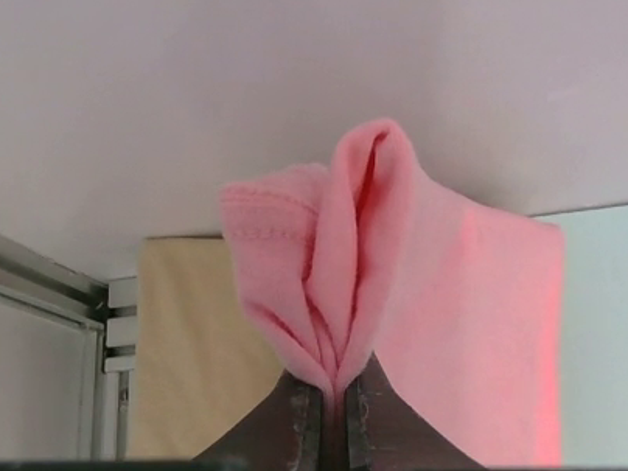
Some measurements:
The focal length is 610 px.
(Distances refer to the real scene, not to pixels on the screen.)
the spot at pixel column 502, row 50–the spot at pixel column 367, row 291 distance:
15 cm
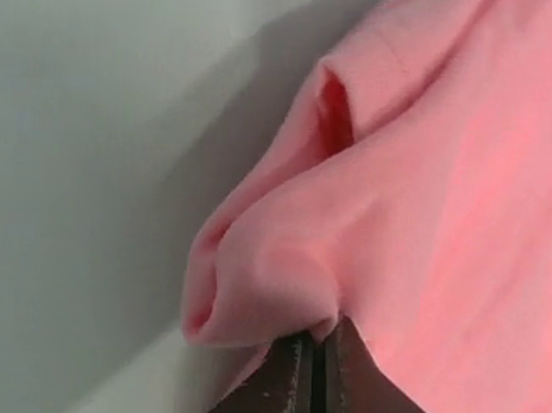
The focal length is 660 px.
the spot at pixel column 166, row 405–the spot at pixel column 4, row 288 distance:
6 cm
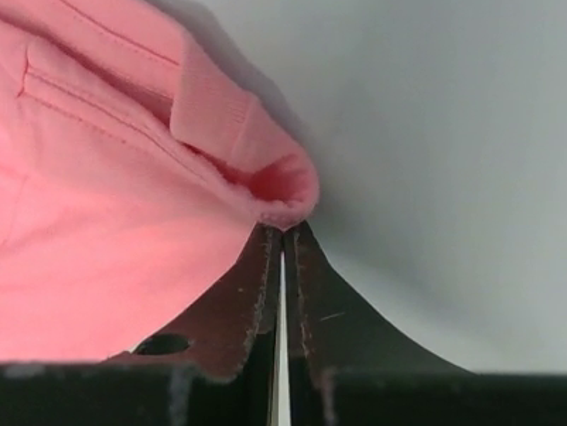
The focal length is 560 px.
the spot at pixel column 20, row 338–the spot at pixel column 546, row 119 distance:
24 cm
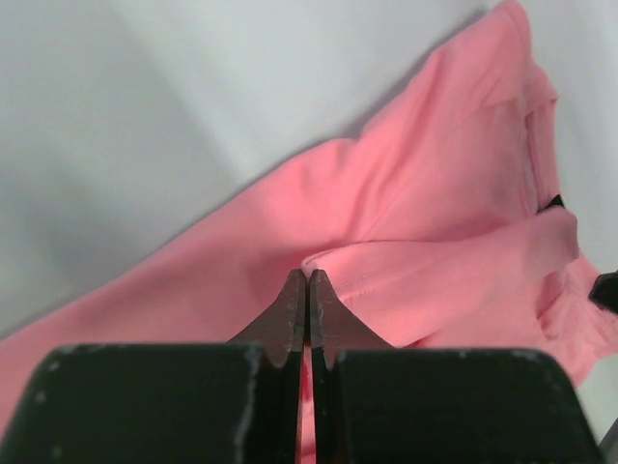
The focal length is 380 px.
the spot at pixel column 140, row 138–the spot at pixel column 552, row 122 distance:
24 cm
